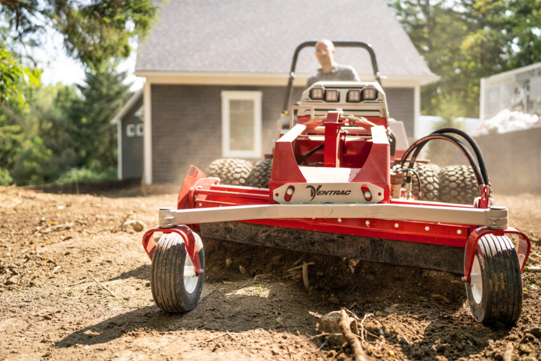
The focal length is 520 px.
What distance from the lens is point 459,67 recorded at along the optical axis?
33594mm

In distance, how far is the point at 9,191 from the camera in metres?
9.10

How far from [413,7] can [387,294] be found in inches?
1497

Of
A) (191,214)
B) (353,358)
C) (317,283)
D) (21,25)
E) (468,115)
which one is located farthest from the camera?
(468,115)

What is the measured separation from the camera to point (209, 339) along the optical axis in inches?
114

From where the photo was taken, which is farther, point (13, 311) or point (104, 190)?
point (104, 190)

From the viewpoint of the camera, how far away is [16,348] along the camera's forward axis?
2.91 m

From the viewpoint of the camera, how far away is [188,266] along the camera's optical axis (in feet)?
11.3

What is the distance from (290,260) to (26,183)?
107 ft

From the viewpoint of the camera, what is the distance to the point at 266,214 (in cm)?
318

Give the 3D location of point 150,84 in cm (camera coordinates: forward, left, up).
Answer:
(1399, 324, 259)

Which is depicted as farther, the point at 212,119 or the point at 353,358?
the point at 212,119

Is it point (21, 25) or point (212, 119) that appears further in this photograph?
point (212, 119)

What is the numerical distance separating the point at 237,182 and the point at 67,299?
2.11m

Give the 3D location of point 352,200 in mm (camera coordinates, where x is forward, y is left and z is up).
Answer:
(3236, -511, -123)

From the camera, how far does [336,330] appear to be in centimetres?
289

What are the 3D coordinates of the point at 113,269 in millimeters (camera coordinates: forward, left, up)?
(4734, 1433, -814)

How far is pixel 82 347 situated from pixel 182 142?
11460 mm

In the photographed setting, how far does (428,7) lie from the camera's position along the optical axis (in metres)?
38.0

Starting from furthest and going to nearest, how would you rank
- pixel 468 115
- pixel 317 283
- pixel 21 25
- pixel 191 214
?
1. pixel 468 115
2. pixel 21 25
3. pixel 317 283
4. pixel 191 214

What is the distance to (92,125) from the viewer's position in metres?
34.8

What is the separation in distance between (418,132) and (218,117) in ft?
18.7

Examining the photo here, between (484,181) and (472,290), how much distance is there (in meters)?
0.96
